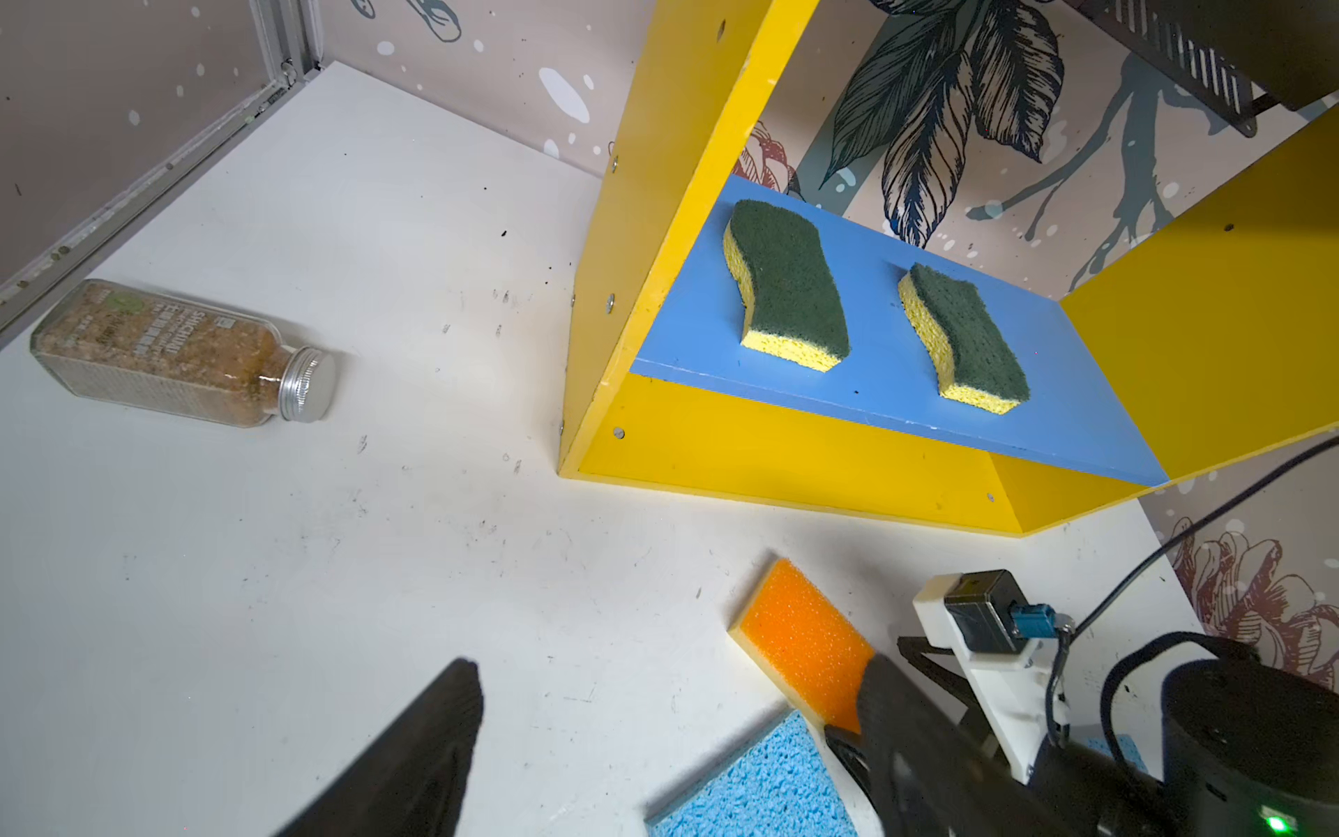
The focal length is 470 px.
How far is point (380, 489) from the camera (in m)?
0.301
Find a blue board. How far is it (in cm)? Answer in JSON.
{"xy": [1071, 428], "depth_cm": 39.0}
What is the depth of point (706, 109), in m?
0.165
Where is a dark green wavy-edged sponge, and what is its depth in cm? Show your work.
Position in the image: (774, 248)
Edge pixels: (768, 203), (800, 363)
Span in the image = sqrt((800 - 768)^2 + (363 - 203)^2) = 163 px
Actual span ≈ 11.2 cm
Distance from the camera = focal length * actual span / span in the image = 470 * 11.2 / 163 = 32.3 cm
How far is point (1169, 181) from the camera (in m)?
0.555
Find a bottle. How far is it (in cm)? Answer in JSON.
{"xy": [132, 347], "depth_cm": 24.4}
